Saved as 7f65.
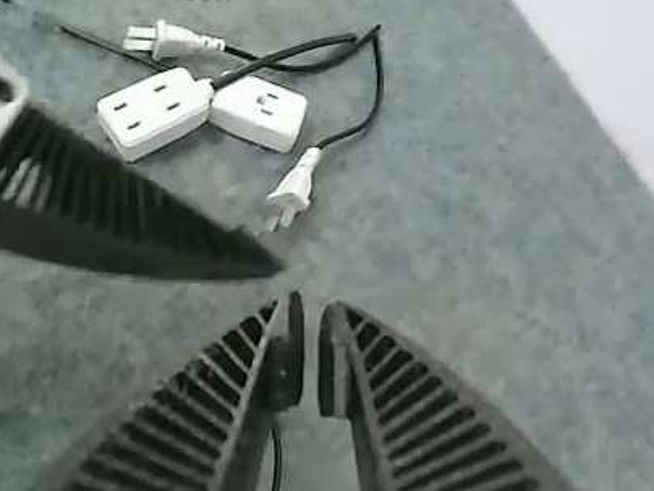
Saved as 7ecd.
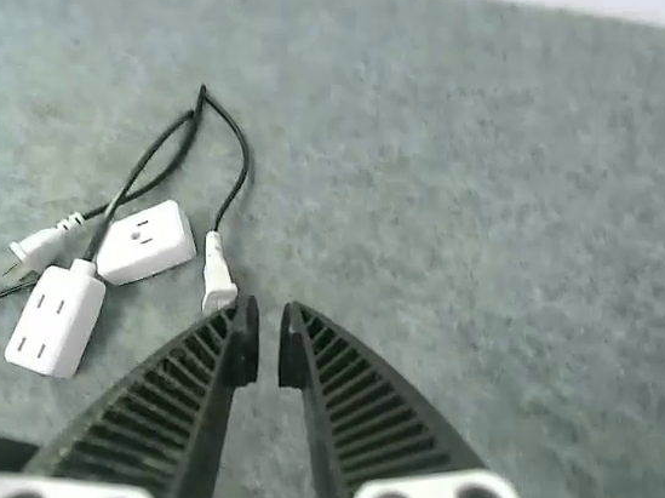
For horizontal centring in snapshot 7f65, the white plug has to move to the right.
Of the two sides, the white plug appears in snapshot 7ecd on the left.
